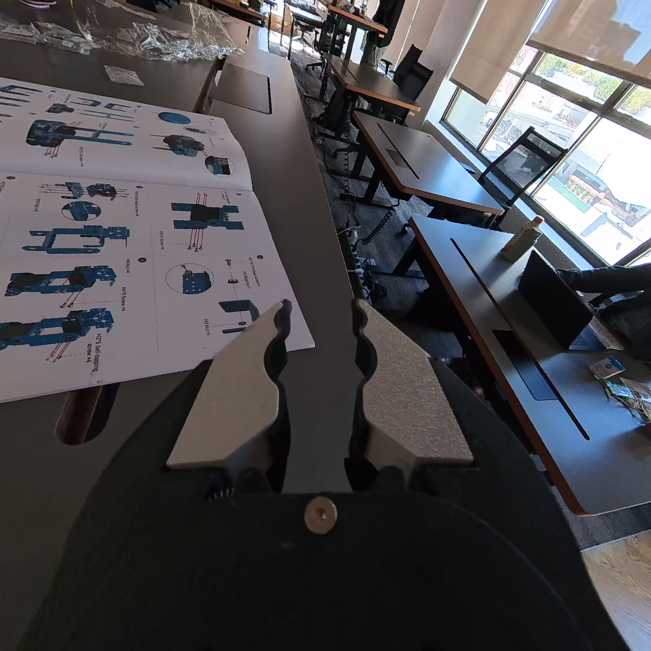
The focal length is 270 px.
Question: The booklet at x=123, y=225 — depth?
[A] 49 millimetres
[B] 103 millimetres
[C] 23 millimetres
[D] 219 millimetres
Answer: [D] 219 millimetres

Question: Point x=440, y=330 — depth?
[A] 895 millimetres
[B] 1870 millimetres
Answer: [B] 1870 millimetres

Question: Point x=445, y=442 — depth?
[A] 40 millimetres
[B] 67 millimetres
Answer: [B] 67 millimetres

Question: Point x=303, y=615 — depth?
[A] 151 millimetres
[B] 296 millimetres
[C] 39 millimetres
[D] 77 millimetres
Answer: [C] 39 millimetres

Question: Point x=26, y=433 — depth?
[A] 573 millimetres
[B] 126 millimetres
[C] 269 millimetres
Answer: [B] 126 millimetres

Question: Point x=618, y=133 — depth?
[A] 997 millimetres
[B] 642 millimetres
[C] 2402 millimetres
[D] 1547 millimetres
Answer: [C] 2402 millimetres

